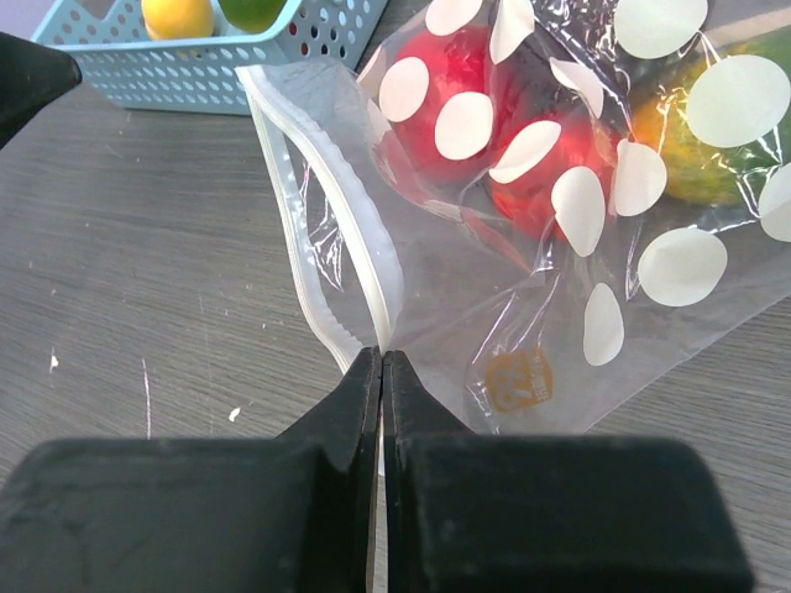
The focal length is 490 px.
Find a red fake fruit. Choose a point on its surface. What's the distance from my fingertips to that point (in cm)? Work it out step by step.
Where the fingertips would meet: pixel (381, 360), depth ≈ 14.9 cm
Red fake fruit: pixel (586, 145), depth ≈ 17.7 cm
Forward = object depth - fingertip depth = 17.7 - 14.9 = 2.8 cm
Right of the fingertips ≈ 7.5 cm
Down from the fingertips ≈ -7.5 cm
Total distance = sqrt(forward^2 + right^2 + down^2) = sqrt(2.8^2 + 7.5^2 + (-7.5)^2) = 11.0 cm
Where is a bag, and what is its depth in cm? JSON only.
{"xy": [539, 203], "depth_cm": 18.2}
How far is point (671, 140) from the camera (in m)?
0.170
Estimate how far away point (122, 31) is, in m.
0.467
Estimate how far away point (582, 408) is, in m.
0.215
